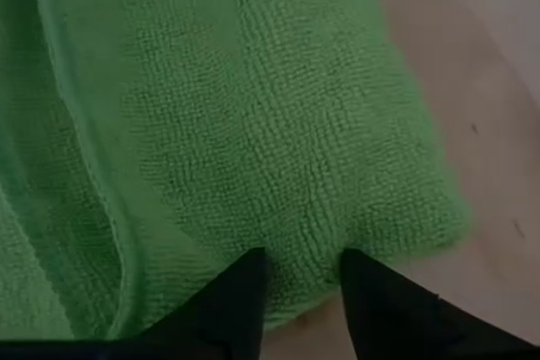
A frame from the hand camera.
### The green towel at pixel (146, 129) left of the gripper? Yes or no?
Yes.

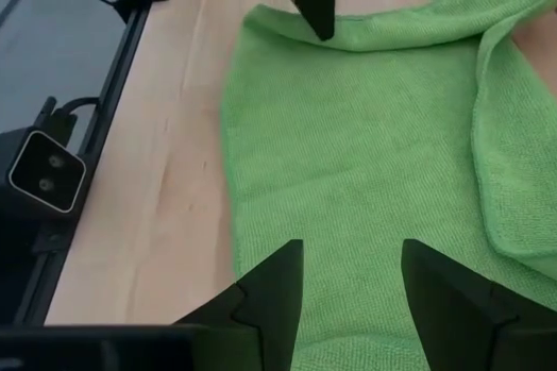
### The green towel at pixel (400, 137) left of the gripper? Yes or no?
No.

